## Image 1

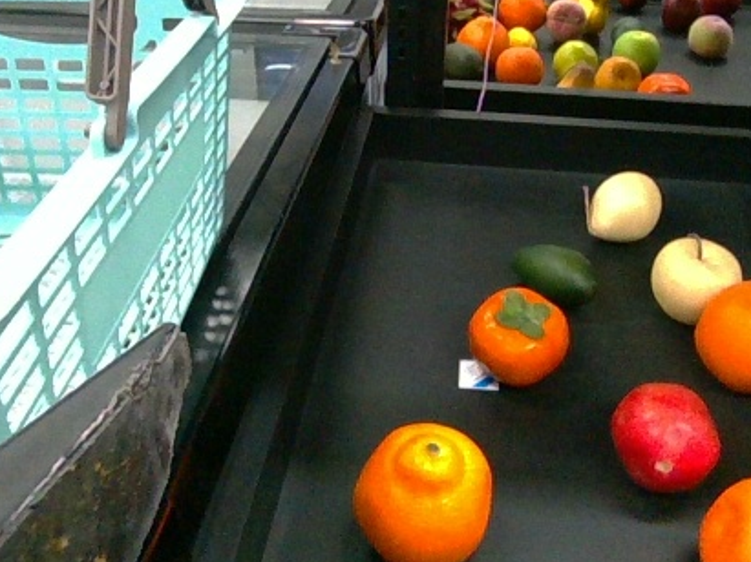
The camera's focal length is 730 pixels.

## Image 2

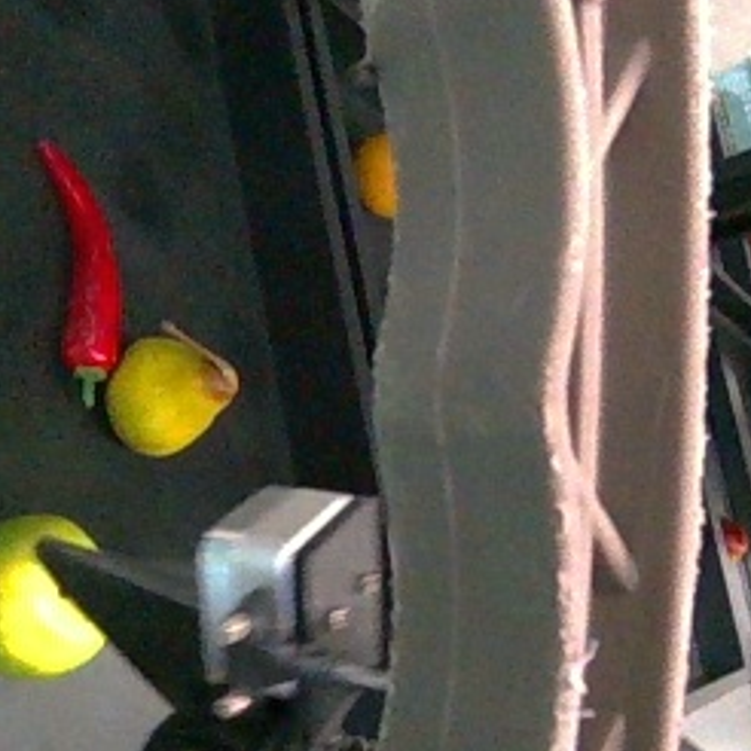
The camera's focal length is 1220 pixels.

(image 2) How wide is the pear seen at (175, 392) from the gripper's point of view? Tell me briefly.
Around 7.6 cm, I'd say.
